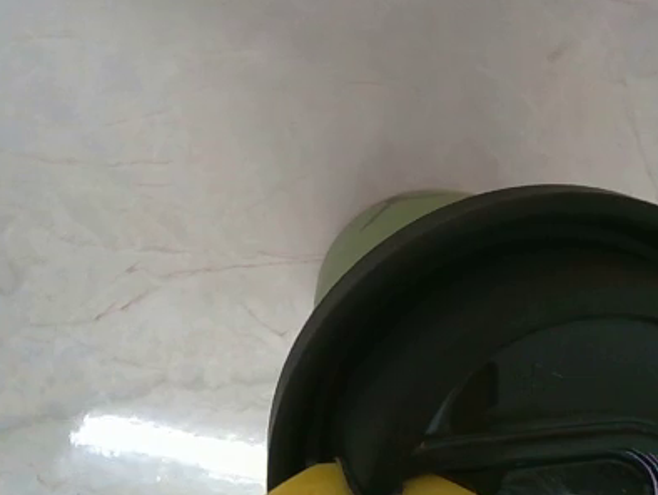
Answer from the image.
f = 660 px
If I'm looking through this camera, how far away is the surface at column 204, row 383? I'd say 8.3 inches.
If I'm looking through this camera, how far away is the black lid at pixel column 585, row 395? I'd say 3.3 inches.
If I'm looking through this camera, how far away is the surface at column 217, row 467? I'd say 8.5 inches.
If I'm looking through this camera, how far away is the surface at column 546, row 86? I'd say 7.7 inches.
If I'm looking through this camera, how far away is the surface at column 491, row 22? I'd say 7.6 inches.
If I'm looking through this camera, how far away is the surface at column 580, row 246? I'd say 3.5 inches.
